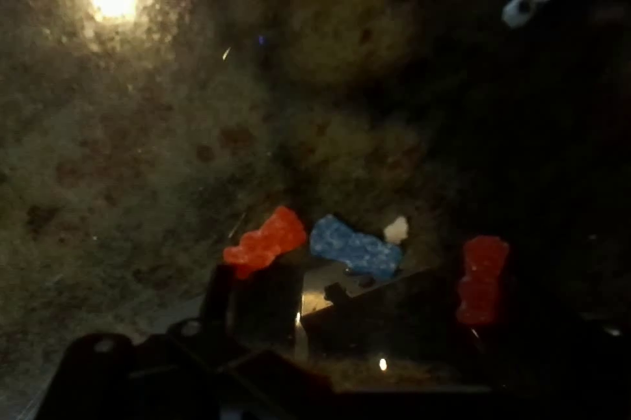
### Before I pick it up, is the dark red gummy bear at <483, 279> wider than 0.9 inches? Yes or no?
no

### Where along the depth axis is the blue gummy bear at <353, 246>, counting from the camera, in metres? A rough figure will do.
0.16 metres

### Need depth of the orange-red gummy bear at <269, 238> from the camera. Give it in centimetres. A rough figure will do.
15 centimetres

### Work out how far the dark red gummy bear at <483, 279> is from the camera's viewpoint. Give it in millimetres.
153 millimetres

